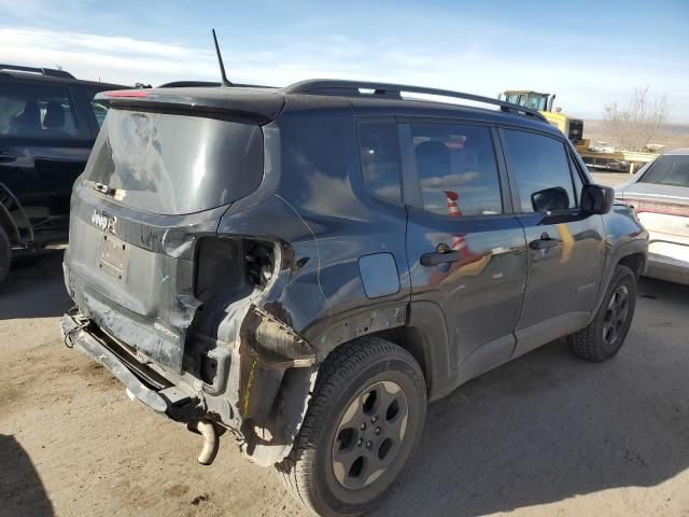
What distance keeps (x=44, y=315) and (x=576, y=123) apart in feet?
88.2

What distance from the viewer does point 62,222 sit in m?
5.45

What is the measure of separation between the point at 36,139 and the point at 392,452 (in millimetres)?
4671

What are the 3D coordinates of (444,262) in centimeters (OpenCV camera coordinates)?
(49, 2, 262)

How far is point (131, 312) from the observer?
2.37 meters

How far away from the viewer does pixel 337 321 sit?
2.21 m

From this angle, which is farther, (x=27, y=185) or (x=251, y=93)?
(x=27, y=185)

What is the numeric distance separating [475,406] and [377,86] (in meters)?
2.19

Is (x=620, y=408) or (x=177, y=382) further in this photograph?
(x=620, y=408)

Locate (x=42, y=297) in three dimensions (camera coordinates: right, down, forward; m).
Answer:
(-2.89, 0.38, 5.13)

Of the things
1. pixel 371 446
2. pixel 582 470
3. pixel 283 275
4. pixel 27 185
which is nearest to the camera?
pixel 283 275

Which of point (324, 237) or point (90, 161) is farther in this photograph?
point (90, 161)

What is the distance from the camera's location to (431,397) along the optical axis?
2.85 meters

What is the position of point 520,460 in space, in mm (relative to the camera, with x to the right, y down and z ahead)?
(1006, 1154, 3068)

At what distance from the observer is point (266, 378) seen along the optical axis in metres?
2.09

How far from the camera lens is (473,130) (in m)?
3.03

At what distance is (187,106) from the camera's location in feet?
7.36

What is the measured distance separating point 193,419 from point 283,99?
4.58ft

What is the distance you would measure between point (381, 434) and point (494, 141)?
1.77 meters

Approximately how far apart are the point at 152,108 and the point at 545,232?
2.34 metres

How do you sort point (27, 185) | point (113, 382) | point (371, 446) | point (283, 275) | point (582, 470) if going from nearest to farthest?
point (283, 275), point (371, 446), point (582, 470), point (113, 382), point (27, 185)

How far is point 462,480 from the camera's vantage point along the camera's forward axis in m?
2.87

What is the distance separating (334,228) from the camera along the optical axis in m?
2.24
